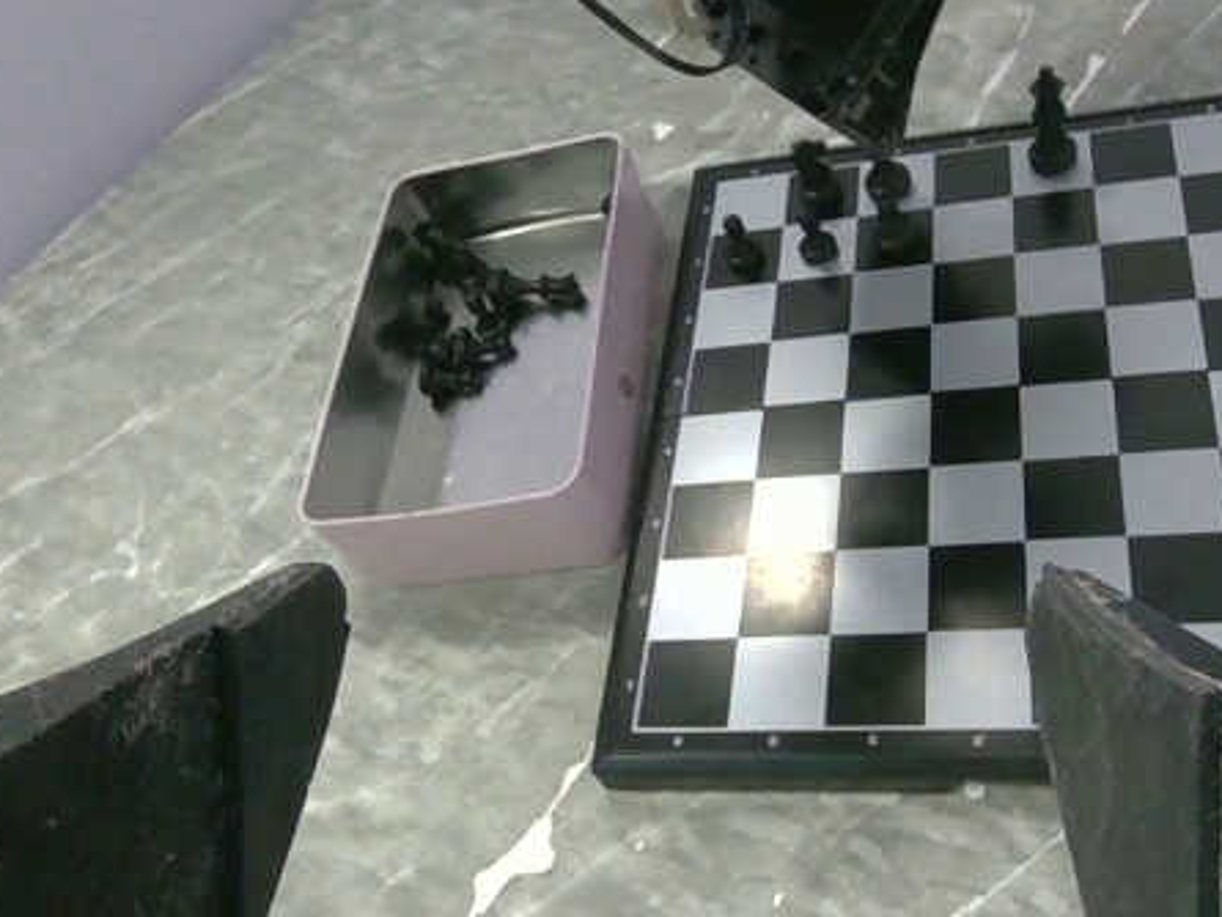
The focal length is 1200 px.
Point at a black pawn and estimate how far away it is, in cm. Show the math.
Pixel: (1050, 152)
Edges: (1054, 70), (1054, 177)
Span in the image = 177 - 70 = 107 px
Actual span: about 4.3 cm
Depth = focal length * actual span / span in the image = 1200 * 4.3 / 107 = 48.2 cm
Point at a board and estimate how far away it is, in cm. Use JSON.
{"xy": [1138, 388], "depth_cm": 41.0}
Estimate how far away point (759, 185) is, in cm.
52.4
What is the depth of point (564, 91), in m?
0.635
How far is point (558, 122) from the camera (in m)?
0.621
